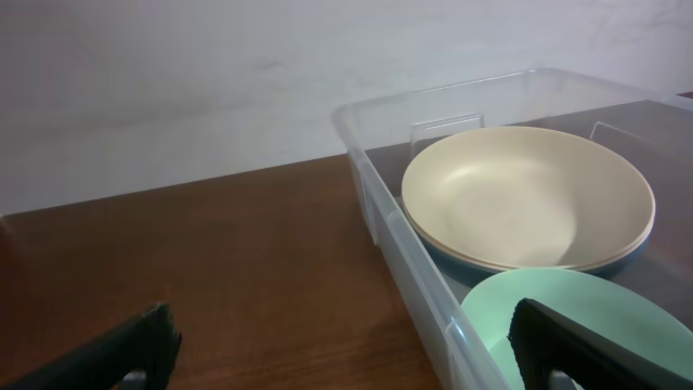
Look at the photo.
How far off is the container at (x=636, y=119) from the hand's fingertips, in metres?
Around 0.367 metres.
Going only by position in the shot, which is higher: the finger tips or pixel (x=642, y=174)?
Pixel (x=642, y=174).
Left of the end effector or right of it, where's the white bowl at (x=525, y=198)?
Right.
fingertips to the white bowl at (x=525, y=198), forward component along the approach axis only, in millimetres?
Around 259 millimetres.
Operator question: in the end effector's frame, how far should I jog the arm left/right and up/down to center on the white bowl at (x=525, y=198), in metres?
0.188 metres to the right, 0.092 metres down.
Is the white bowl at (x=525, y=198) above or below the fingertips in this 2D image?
Above.
